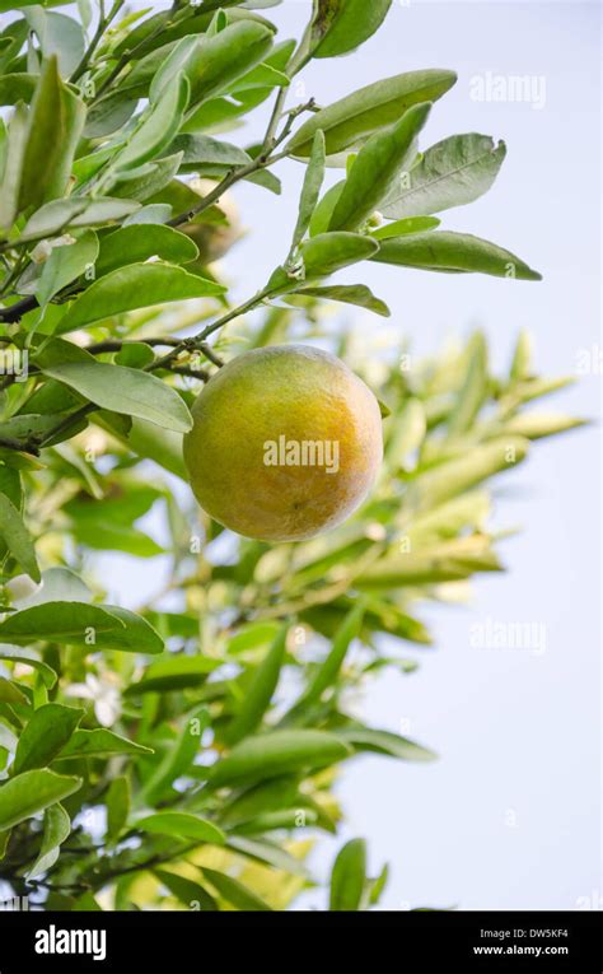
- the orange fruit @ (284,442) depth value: 59.8cm
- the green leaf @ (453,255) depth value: 58.9cm
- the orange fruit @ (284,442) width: 6.9cm
